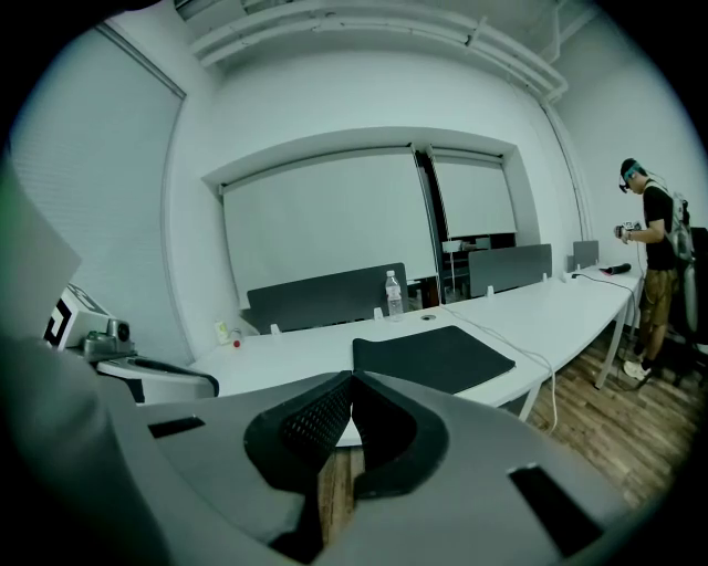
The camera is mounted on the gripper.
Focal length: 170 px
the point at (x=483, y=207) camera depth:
983mm
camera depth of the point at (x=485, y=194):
971mm
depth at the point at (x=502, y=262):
751mm
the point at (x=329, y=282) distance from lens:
766mm
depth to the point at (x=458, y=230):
1000mm
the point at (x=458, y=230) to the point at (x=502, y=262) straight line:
371mm
